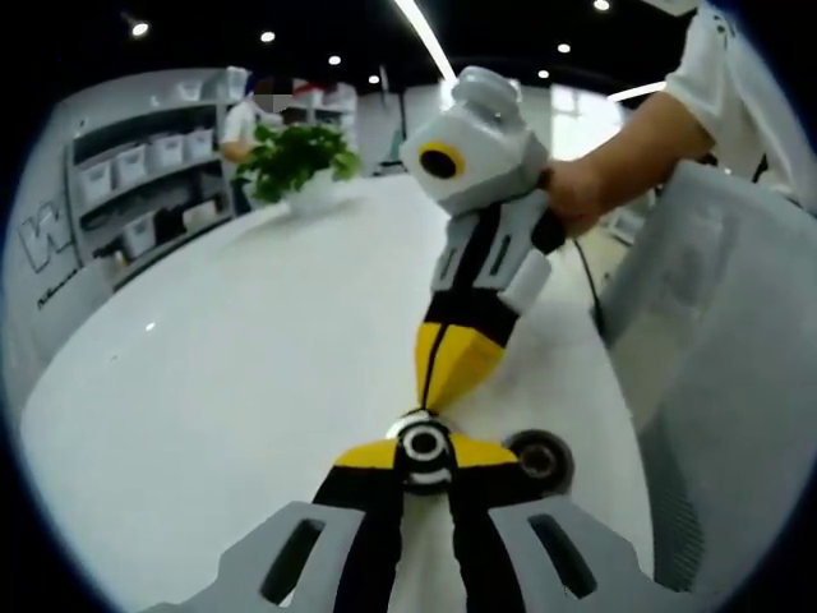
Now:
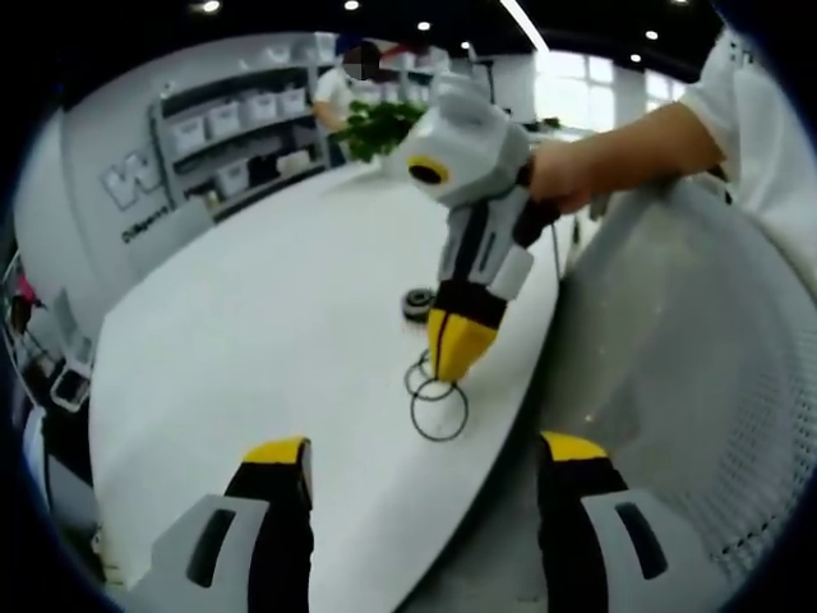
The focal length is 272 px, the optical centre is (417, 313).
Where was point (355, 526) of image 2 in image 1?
out of view
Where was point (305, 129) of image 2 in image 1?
[211, 177]
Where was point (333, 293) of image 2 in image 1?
[242, 429]
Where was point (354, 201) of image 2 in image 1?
[260, 252]
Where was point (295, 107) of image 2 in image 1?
[202, 151]
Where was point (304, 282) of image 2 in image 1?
[194, 403]
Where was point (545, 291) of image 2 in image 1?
[592, 360]
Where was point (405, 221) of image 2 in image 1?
[333, 274]
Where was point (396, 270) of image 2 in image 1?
[342, 367]
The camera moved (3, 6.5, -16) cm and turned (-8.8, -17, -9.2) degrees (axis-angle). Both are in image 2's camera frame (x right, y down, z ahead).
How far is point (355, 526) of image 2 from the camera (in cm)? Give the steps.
In image 1: out of view, so can't triangulate
Depth by eye ~ 13.9 cm
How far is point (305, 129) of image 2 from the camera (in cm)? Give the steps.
In image 1: (211, 177)
Lens distortion: too large to triangulate
Depth by eye ~ 231.6 cm
